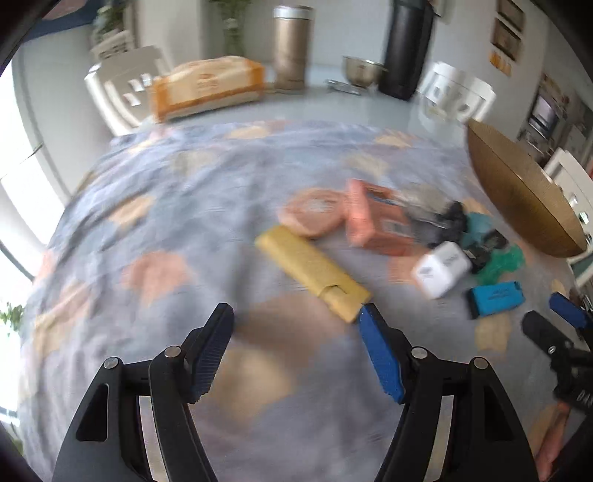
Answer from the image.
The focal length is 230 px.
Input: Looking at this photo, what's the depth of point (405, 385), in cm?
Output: Around 5.9 centimetres
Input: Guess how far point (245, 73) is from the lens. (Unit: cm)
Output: Around 28.4 centimetres
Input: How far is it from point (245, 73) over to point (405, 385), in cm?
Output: Around 41.3 centimetres
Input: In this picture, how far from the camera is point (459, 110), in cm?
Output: Around 52.2 centimetres
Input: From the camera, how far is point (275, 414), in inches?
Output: Around 3.7 inches
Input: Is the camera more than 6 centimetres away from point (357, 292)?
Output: Yes
